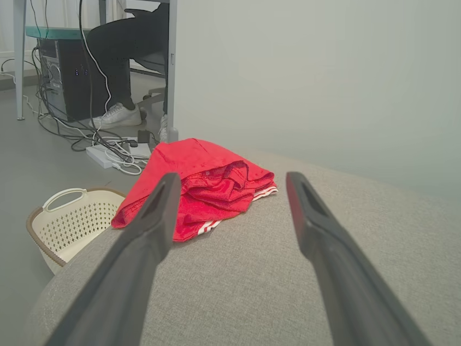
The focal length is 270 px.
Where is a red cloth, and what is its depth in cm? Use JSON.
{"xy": [225, 181], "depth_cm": 38.4}
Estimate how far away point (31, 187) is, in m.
1.015
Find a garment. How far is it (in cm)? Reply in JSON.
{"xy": [128, 39], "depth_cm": 139.1}
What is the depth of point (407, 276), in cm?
29.8
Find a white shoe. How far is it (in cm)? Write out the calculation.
Location: (120, 117)
Opposite edges: (93, 117), (140, 113)
Size in the image = sqrt((140 - 93)**2 + (117 - 113)**2) = 47 px
Real size ~ 27.4 cm
Distance = focal length * real size / size in the image = 270 * 27.4 / 47 = 157.4 cm
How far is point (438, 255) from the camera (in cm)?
33.3
